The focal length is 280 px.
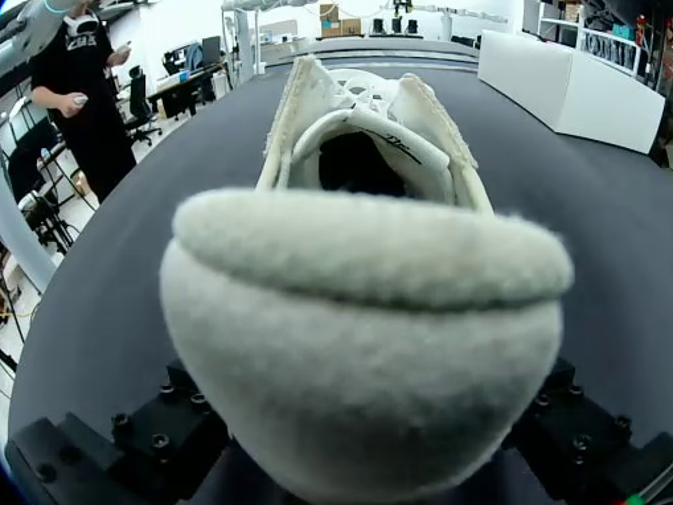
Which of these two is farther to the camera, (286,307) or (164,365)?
(164,365)

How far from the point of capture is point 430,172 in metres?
0.083

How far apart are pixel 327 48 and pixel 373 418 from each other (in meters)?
1.666

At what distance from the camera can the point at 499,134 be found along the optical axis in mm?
294

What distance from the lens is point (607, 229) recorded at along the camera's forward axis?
0.525 feet

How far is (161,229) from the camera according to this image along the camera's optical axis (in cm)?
22.3

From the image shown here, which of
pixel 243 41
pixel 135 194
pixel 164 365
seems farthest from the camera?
pixel 243 41

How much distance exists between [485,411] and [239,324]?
4.4cm

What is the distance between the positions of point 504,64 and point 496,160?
14.81 inches

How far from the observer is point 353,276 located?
42 millimetres

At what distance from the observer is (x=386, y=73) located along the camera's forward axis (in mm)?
587

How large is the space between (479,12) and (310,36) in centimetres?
250.0

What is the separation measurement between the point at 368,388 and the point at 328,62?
117.4 centimetres

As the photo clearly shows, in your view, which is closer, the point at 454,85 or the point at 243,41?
the point at 454,85

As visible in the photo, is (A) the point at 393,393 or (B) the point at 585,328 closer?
(A) the point at 393,393

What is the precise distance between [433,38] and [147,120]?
4.263 metres

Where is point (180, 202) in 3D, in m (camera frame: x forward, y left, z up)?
(0.249, 0.161, 0.048)

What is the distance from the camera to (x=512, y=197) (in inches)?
7.96

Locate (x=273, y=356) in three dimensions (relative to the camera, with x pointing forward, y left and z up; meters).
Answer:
(0.041, 0.010, -0.016)

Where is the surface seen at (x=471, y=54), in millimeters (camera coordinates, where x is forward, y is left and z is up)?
(1027, -656, 1014)

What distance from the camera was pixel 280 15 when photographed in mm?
3060

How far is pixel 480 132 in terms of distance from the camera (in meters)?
0.297

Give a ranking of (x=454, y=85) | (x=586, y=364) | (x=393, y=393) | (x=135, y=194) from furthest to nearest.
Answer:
(x=454, y=85)
(x=135, y=194)
(x=586, y=364)
(x=393, y=393)
